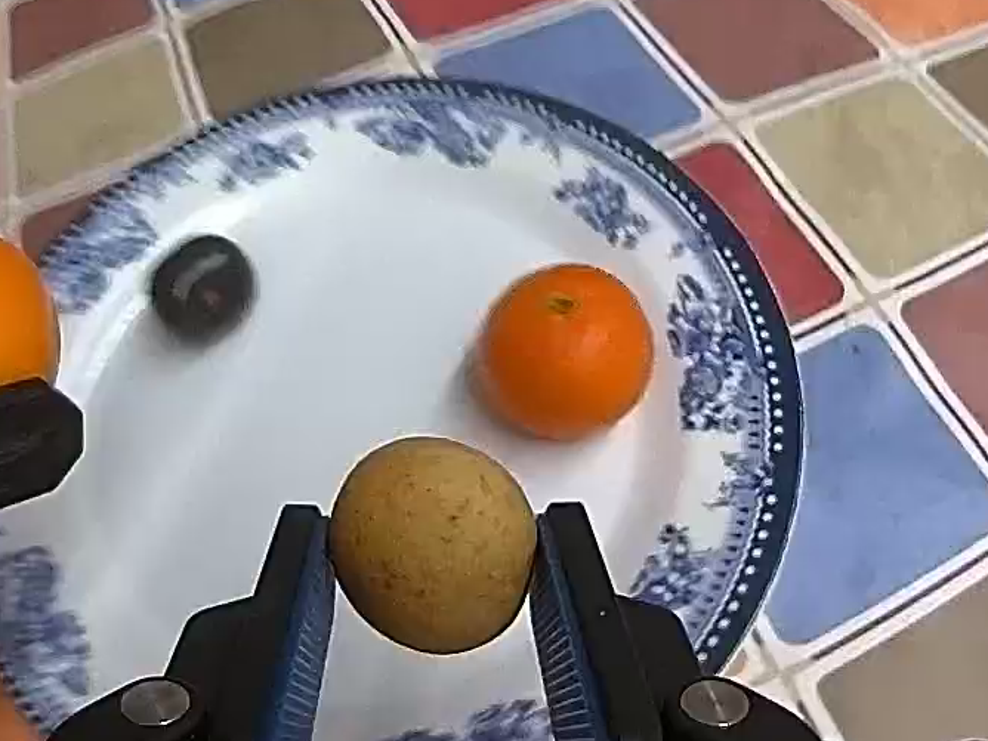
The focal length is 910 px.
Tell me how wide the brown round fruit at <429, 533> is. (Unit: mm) Looks like 26 millimeters.
